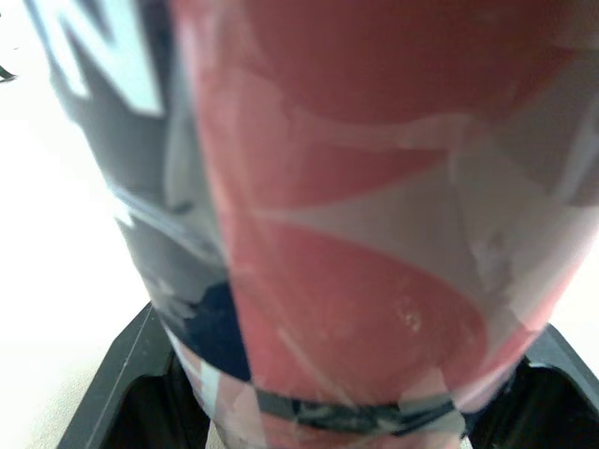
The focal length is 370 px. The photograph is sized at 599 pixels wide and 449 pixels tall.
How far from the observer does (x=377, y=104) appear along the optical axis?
0.036 m

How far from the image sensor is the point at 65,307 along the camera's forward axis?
109 mm

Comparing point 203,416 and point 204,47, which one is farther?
point 203,416

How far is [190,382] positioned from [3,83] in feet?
0.882

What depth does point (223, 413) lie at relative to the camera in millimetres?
63

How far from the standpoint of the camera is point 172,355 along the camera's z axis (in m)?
0.063

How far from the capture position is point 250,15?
0.033 m

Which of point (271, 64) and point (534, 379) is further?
point (534, 379)

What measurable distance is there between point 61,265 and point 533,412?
137mm

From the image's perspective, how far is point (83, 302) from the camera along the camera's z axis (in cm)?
11.1

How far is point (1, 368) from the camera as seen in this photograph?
0.094m

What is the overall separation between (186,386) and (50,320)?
0.066 m

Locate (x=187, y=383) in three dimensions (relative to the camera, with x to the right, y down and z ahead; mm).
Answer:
(-21, 29, 66)

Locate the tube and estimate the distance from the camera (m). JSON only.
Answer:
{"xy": [356, 234], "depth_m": 0.044}

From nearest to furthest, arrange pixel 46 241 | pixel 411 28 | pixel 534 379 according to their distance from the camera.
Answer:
pixel 411 28 → pixel 534 379 → pixel 46 241

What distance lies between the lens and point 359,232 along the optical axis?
44mm

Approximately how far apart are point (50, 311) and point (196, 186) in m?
0.094

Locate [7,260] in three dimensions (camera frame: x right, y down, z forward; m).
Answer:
(-0.101, 0.012, 0.125)
